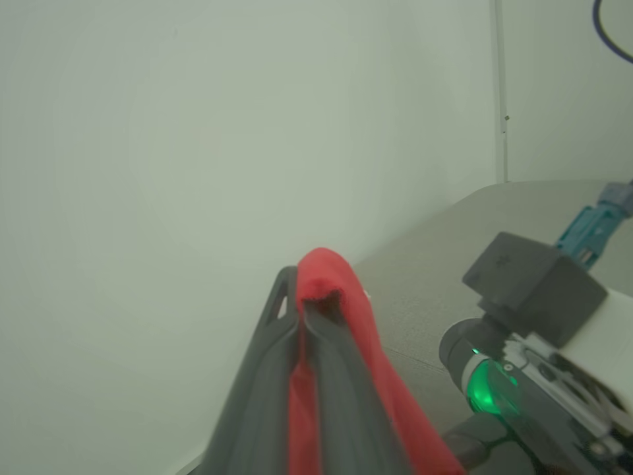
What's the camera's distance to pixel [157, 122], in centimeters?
50.3 centimeters
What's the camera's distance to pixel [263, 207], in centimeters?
68.5 centimeters
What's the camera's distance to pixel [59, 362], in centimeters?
47.3 centimeters
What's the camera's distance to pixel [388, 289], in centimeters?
65.8 centimeters
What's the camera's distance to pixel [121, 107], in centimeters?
46.4 centimeters
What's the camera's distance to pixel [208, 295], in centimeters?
63.3 centimeters
